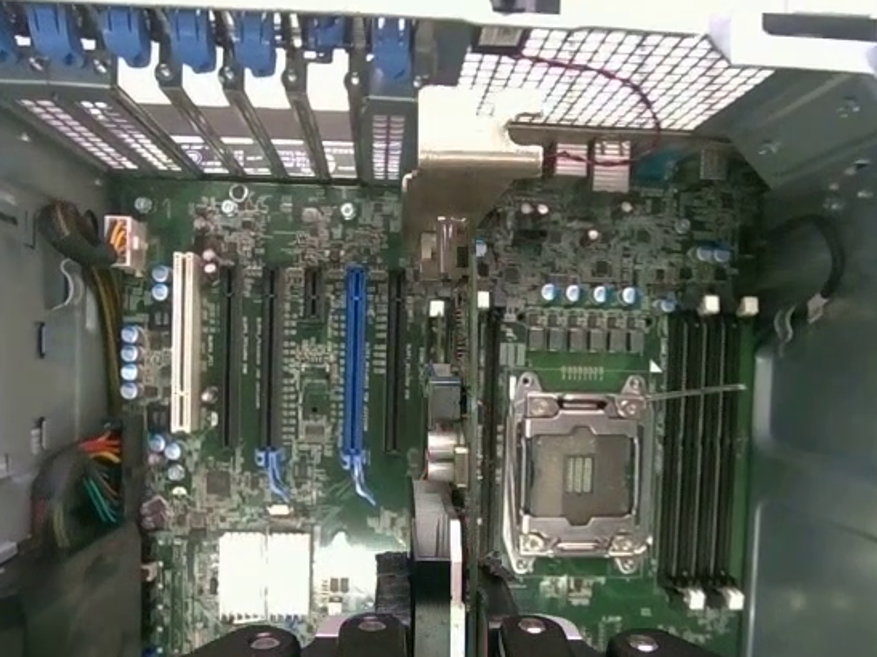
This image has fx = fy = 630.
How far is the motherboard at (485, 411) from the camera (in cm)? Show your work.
Real size ≈ 30.7 cm
Edge pixels: (144, 415), (748, 408)
Size in the image = √((748 − 144)² + (415 − 408)²) = 604 px
Distance = focal length × real size ÷ size in the image = 630 × 30.7 ÷ 604 = 32.0 cm
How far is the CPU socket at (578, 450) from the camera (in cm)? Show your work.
Real size ≈ 8.2 cm
Edge pixels: (576, 555), (580, 393)
Size in the image = √((580 − 576)² + (555 − 393)²) = 162 px
Distance = focal length × real size ÷ size in the image = 630 × 8.2 ÷ 162 = 31.9 cm
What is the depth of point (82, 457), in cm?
26.3
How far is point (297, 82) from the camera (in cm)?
20.6
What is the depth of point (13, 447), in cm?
23.6
